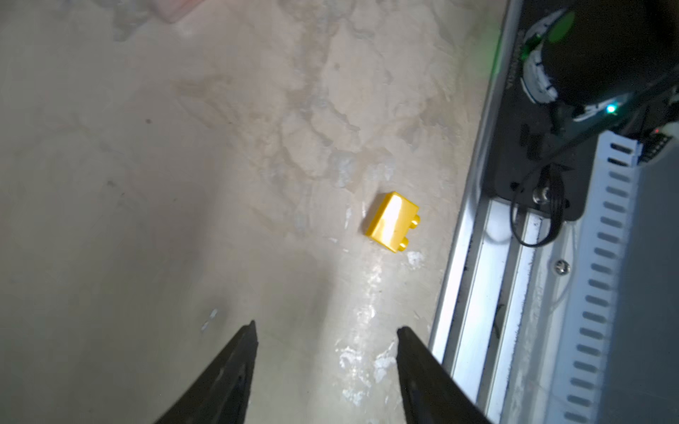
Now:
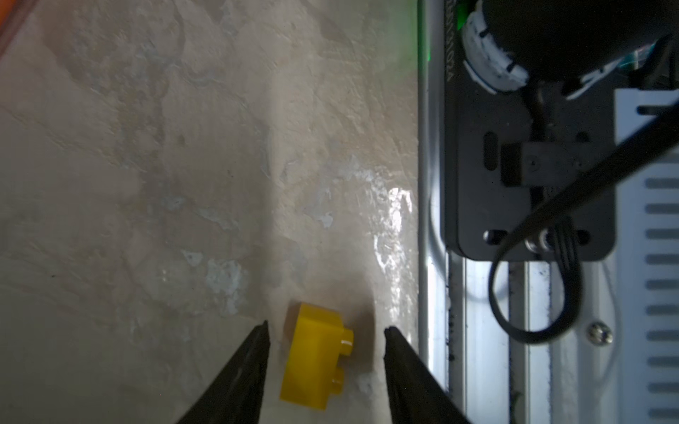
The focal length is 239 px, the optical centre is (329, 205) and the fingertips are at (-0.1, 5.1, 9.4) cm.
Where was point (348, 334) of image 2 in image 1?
[417, 218]
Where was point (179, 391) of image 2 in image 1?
[292, 225]
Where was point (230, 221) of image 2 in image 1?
[354, 127]
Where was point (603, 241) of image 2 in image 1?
[576, 209]
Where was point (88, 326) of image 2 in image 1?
[243, 163]
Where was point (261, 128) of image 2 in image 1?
[388, 76]
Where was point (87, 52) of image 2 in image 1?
out of view
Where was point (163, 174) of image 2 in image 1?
[319, 83]
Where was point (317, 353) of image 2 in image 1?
[397, 218]
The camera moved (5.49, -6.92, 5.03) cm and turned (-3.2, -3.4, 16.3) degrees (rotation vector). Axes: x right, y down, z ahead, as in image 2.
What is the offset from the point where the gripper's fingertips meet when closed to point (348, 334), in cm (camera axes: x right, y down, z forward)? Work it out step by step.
Match in image 1: (417, 218)
Lens distortion: small
Corrected for the turn = (417, 218) rotated by (3.2, 3.4, -16.3) degrees = (432, 177)
Shift in y = 177 - 334 = -157 px
Pixels from centre = 177 - 205 = -28 px
Depth = (focal length * move down - pixels from centre * move ahead) / shift = (239 * (-6.92) - (-28) * 5.03) / (-157) = (-1653.88 - (-140.84)) / (-157) = -1513.04 / (-157) = 9.6 cm
Right of the camera ~ 0.8 cm
Down from the camera ~ 4.9 cm
Offset = (right, down, depth) - fingertips = (0.8, 4.9, 9.6) - (-0.1, 5.1, 9.4) = (0.9, -0.2, 0.2) cm
Would the fingertips close on that exact spot? yes
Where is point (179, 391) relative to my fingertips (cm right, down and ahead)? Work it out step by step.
Match in image 1: (292, 225)
Lens distortion: small
Corrected for the turn = (292, 225) rotated by (3.2, 3.4, -16.3) degrees = (311, 219)
Shift in y = 219 - 391 = -172 px
Pixels from centre = 219 - 205 = 14 px
Depth = (focal length * move down - pixels from centre * move ahead) / shift = (239 * (-6.92) - 14 * 5.03) / (-172) = (-1653.88 - 70.42) / (-172) = -1724.3 / (-172) = 10.0 cm
Right of the camera ~ -6.3 cm
Down from the camera ~ 7.3 cm
Offset = (right, down, depth) - fingertips = (-6.3, 7.3, 10.0) - (-0.1, 5.1, 9.4) = (-6.2, 2.2, 0.6) cm
Would the fingertips close on that exact spot? no
